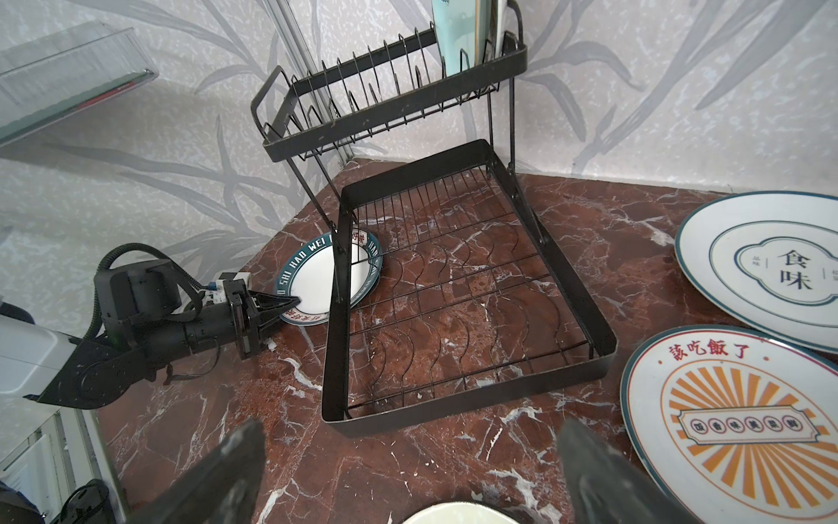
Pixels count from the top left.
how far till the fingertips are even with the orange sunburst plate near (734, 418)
The orange sunburst plate near (734, 418) is 11.2 cm ahead.
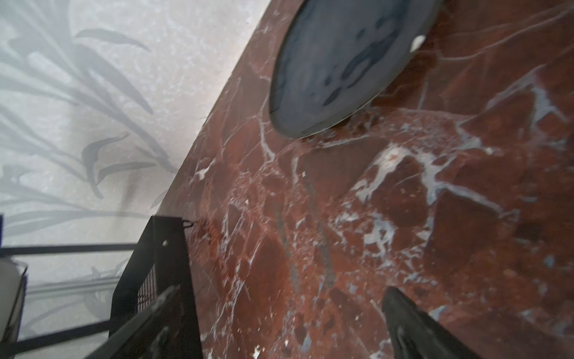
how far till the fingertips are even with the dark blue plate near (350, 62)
The dark blue plate near (350, 62) is 16.0 cm ahead.
